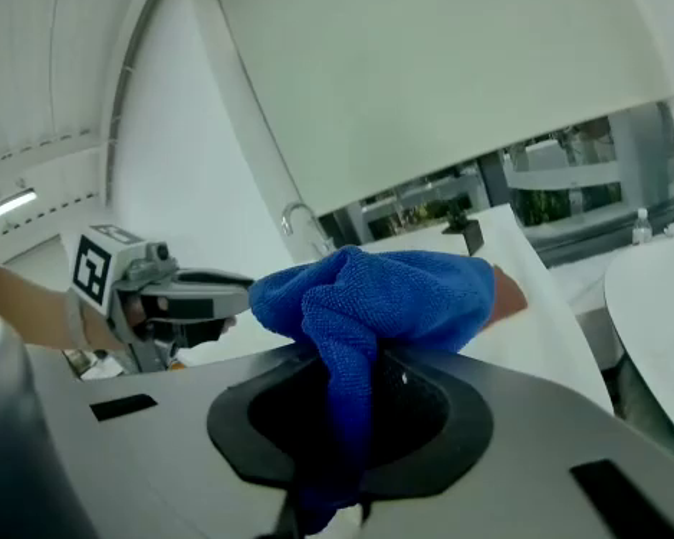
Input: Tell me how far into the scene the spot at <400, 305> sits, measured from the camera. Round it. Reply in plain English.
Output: As far as I can tell, the spot at <400, 305> is 9 centimetres from the camera.
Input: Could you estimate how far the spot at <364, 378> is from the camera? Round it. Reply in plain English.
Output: The distance between the lens and the spot at <364, 378> is 9 centimetres.
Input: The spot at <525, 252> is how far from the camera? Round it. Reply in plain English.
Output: The camera is separated from the spot at <525, 252> by 31 centimetres.
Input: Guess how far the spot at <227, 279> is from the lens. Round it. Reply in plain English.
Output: The image puts the spot at <227, 279> at a depth of 24 centimetres.
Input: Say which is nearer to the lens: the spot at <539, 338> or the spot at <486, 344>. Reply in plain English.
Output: Of the spot at <539, 338> and the spot at <486, 344>, the lower depth value goes to the spot at <539, 338>.
